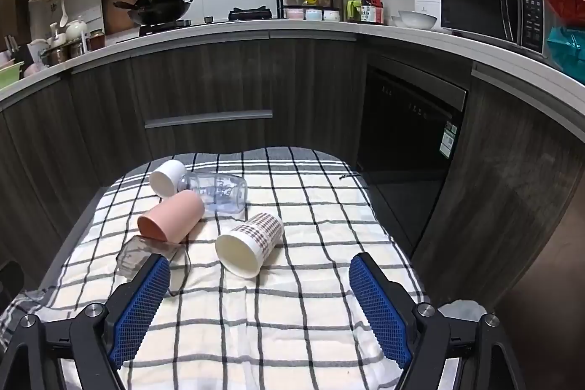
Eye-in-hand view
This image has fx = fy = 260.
Report the longest visible dimension of the white cup located at (242, 249).
A. 10.1 cm
B. 15.0 cm
C. 6.7 cm
D. 22.3 cm
=> A
How wide does the hand have to open to take the white cup located at (242, 249)?
A. 2.3 cm
B. 6.2 cm
C. 3.8 cm
D. 1.4 cm
=> B
Please identify which of the pink cup located at (170, 221) and the cloth located at (277, 356) is nearest the camera.
A. the cloth
B. the pink cup
=> A
